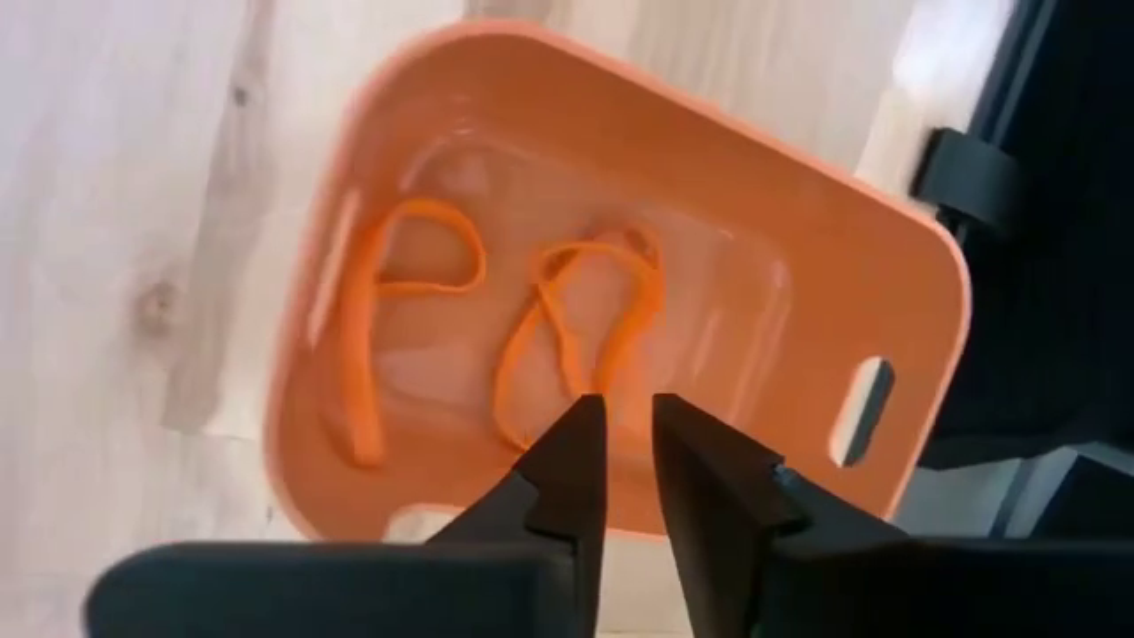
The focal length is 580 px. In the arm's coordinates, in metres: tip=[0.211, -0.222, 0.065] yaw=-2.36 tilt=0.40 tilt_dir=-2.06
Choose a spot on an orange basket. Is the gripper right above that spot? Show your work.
Orange basket: pixel (835, 319)
Going straight down, the gripper lands at: (522, 341)
Offset right in the image ≈ 0.092 m
Offset up in the image ≈ 0.005 m
Image right, in the arm's axes = (cos(yaw), sin(yaw)) = (cos(-2.36), sin(-2.36)) = (-0.710, -0.704)
Image up, in the arm's axes = (-sin(yaw), cos(yaw)) = (0.704, -0.710)
Move = offset right × image right + offset up × image up = 0.092 × (-0.710, -0.704) + 0.005 × (0.704, -0.710) = (-0.062, -0.068) m
Goal = tip + move = (0.211, -0.222) + (-0.062, -0.068) = (0.149, -0.290) m
Length of the move = √((-0.062)² + (-0.068)²) = 0.092 m
Lined up (within 0.02 m)? 0.092 ≥ 0.02, so no
